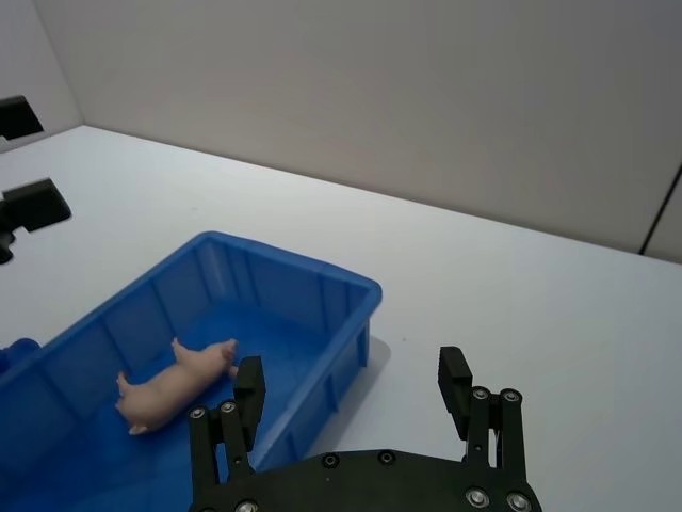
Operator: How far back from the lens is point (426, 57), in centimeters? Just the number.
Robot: 43.8
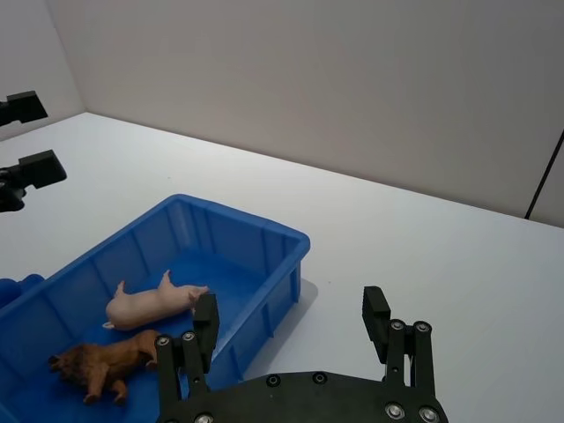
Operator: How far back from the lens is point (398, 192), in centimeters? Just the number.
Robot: 50.5
